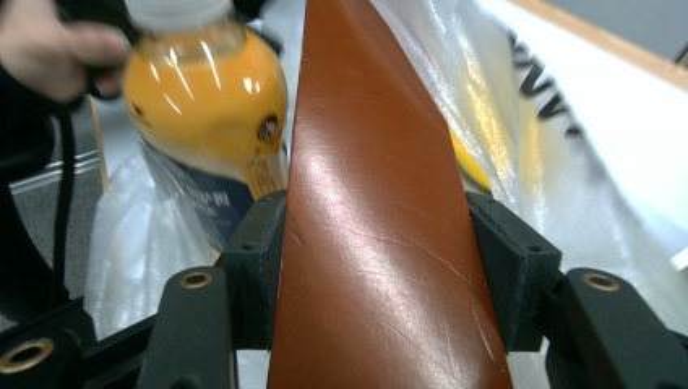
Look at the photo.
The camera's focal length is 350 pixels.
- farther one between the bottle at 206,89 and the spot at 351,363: bottle at 206,89
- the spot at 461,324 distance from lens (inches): 3
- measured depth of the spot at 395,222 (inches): 3
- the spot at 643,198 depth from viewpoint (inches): 10
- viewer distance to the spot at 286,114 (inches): 5
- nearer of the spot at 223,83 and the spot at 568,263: spot at 223,83
